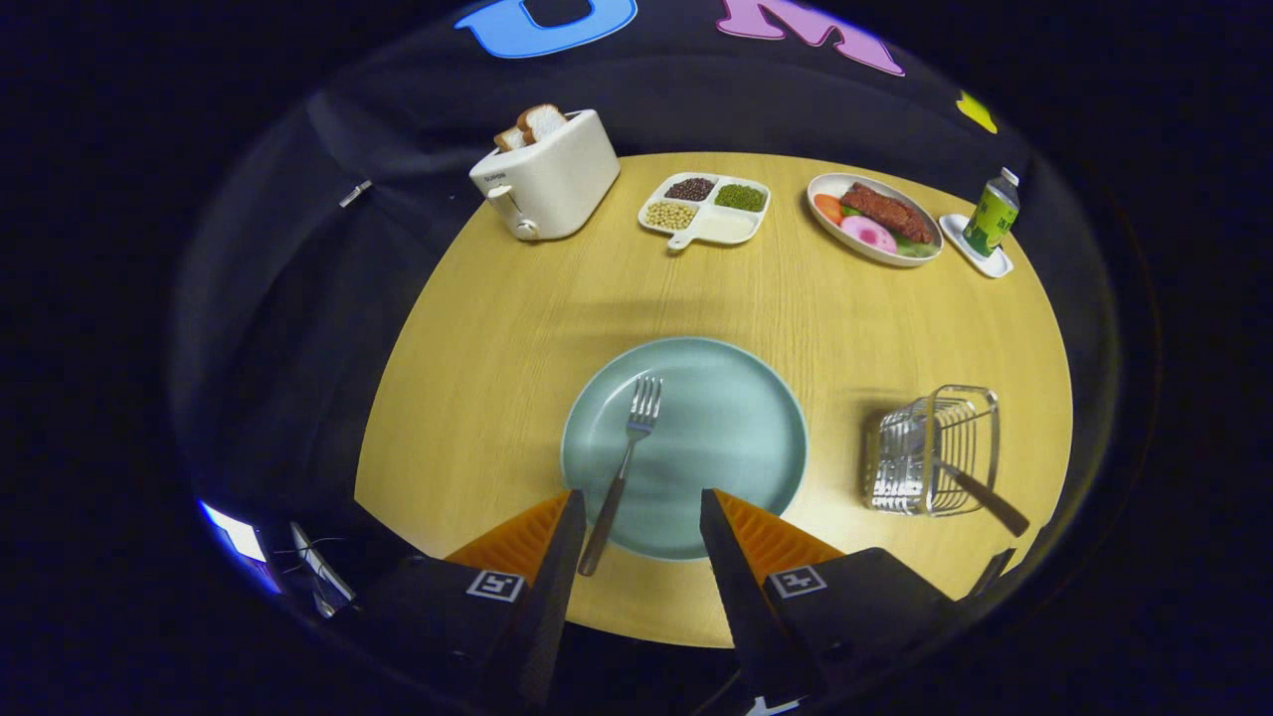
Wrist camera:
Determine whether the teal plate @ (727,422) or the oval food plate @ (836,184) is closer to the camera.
the teal plate
